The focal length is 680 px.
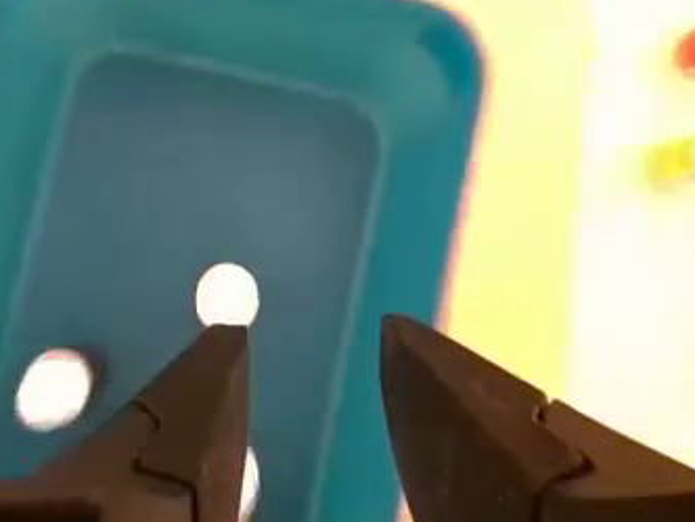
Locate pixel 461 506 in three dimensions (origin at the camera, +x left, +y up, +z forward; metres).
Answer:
(-0.012, -0.028, 0.081)

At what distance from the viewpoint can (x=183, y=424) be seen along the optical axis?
6.7 cm

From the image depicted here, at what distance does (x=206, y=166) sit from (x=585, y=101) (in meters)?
0.134

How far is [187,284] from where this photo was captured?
216 millimetres

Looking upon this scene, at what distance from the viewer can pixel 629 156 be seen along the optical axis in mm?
249

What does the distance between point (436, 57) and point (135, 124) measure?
9.8 cm

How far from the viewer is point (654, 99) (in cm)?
25.2

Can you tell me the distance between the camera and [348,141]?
0.228m

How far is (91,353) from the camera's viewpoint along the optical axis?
209 mm

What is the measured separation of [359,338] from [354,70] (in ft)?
0.284

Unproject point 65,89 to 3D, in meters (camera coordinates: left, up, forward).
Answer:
(0.092, 0.056, 0.209)

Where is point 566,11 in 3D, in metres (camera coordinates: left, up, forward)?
(-0.076, 0.088, 0.247)

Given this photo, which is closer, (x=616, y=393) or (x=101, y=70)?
(x=101, y=70)

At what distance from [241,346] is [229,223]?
13.3 centimetres

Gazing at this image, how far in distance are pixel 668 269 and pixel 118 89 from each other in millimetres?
197

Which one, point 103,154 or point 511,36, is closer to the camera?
point 103,154

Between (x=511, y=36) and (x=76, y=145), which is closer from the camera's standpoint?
(x=76, y=145)

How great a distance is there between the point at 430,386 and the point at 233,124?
0.154 metres

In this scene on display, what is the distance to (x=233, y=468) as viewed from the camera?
81 millimetres

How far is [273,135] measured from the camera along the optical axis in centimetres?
22.3

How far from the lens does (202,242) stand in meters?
0.217
